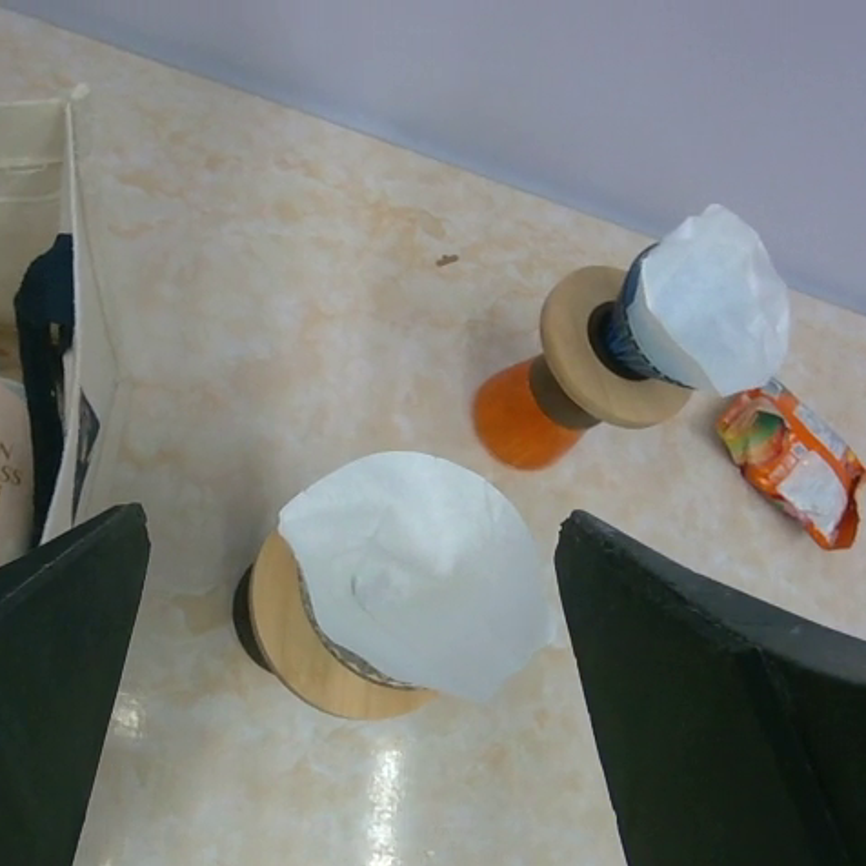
### What's the forward offset of the white paper coffee filter @ (415, 553) from the fingertips along the tool axis? (Unit: inches) A rough figure will do.
3 in

### How should I move, left or right, to get my gripper in line with the white paper coffee filter @ (415, 553)?
right

